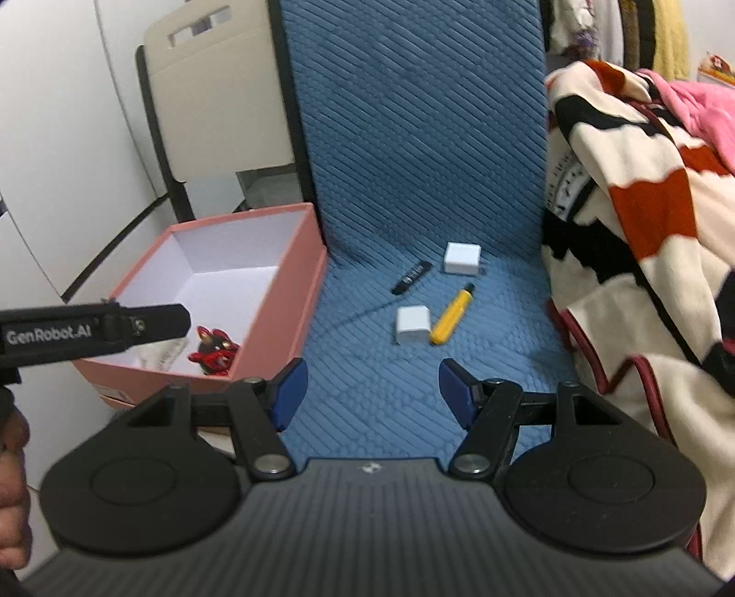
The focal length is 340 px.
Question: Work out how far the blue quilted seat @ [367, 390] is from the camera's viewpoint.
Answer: The depth is 14.7 inches.

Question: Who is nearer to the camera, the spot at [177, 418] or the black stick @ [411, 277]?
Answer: The spot at [177, 418], by the look of it.

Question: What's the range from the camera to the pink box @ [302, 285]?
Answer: Roughly 17.6 inches from the viewpoint.

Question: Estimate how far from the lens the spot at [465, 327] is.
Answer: Roughly 16.6 inches.

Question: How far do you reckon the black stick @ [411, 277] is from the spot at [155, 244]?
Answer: Roughly 17.5 inches in a straight line.

